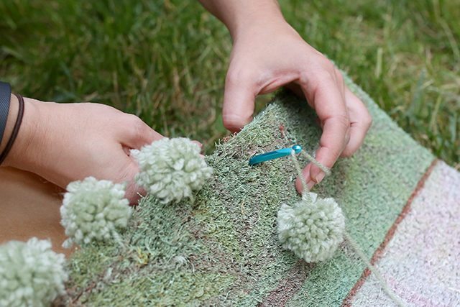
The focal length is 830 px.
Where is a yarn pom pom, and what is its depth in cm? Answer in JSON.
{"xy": [171, 169], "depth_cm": 58.7}
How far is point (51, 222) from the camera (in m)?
0.69
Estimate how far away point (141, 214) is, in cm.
59.7
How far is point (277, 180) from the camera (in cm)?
66.7
